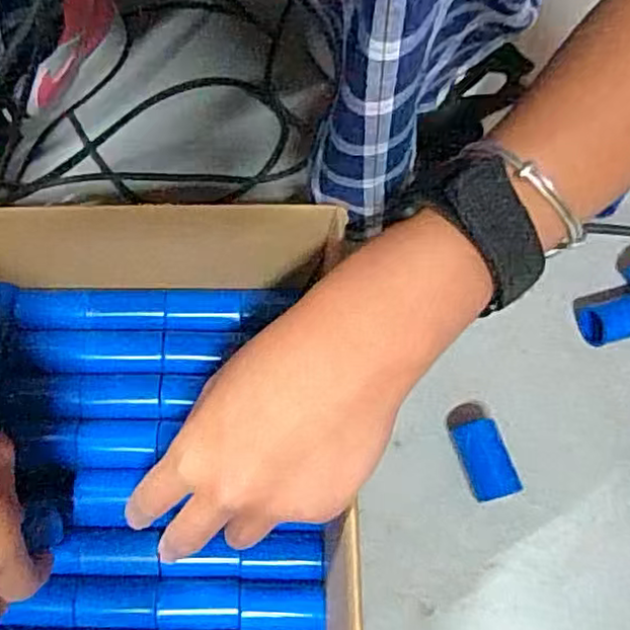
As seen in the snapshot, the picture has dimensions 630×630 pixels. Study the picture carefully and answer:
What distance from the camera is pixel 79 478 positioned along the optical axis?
32.0cm

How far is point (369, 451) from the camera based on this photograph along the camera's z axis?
256mm

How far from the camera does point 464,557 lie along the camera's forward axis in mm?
381

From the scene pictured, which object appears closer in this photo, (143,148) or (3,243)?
(3,243)

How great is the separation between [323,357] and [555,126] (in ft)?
0.43

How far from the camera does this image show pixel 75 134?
489 millimetres

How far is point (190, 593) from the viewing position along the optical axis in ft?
1.08

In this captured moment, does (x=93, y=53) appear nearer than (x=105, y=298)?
No

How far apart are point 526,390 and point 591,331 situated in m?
0.06

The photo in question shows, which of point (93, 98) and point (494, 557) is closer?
point (494, 557)

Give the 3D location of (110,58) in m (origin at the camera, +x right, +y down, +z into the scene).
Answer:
(-0.159, -0.194, 0.495)

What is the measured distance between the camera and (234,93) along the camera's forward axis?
0.51 metres

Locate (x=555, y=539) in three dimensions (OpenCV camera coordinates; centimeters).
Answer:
(13.5, 13.1, 39.1)

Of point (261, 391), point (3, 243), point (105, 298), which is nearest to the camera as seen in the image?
point (261, 391)

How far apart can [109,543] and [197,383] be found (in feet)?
0.32

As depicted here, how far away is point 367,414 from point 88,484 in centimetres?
16.1

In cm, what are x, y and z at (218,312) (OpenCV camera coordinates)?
(-5.8, 0.0, 36.7)

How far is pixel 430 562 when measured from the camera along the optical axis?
37.8cm

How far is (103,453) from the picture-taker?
12.87 inches

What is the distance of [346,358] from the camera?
9.63 inches

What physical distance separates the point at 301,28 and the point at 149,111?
13.0 centimetres

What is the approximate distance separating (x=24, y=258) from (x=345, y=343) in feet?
0.67

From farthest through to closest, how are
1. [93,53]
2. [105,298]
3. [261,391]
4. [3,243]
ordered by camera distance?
[93,53] > [105,298] > [3,243] > [261,391]
